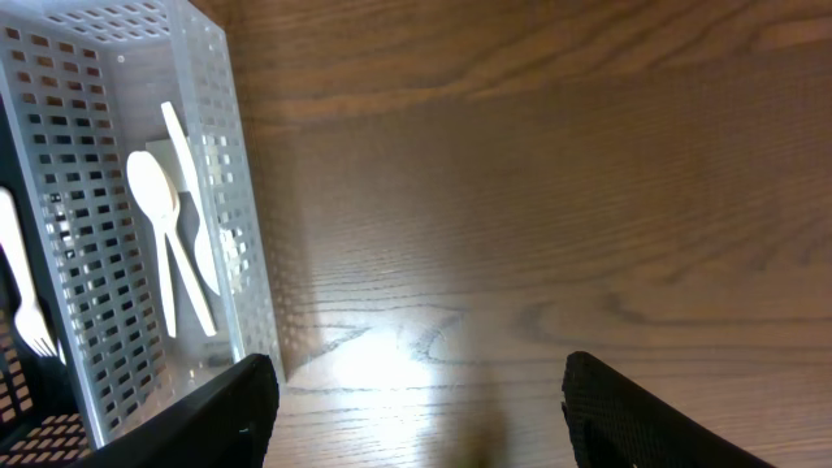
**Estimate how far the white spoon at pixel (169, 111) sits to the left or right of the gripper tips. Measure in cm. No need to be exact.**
left 20

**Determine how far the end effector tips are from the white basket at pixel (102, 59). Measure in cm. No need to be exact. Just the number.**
39

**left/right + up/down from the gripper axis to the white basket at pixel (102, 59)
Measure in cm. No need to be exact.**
left 25; up 6

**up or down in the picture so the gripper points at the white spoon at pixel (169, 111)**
up

